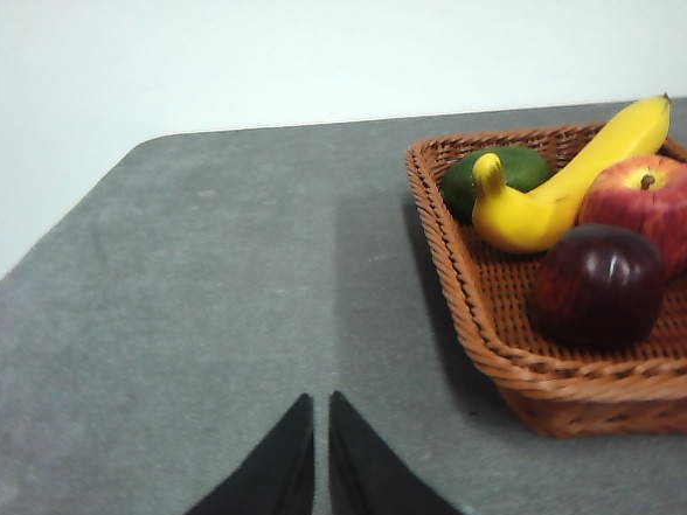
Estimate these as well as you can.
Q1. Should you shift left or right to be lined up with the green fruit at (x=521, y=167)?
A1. right

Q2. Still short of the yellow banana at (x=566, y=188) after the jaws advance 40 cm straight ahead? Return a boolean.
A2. false

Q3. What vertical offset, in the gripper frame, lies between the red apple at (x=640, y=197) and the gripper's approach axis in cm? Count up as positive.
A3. 1.0

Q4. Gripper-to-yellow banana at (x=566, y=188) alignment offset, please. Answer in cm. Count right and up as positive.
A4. 16.2, 0.4

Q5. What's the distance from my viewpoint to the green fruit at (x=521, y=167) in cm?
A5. 38.9

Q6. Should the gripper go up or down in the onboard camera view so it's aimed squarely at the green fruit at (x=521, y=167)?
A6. up

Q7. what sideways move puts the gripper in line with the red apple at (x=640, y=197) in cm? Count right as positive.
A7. 17.8

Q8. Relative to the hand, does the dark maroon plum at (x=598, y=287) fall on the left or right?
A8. right

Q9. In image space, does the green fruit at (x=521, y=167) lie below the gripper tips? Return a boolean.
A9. false

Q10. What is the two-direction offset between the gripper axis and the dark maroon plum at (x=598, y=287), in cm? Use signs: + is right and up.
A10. 13.5, -2.4

